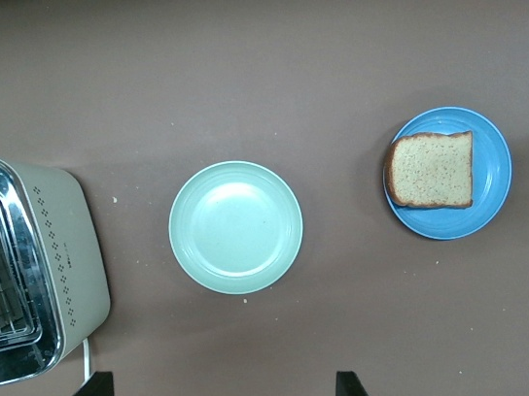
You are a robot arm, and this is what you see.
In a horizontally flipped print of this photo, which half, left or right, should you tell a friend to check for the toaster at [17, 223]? right
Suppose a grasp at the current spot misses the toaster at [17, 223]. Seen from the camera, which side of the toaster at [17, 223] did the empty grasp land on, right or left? right
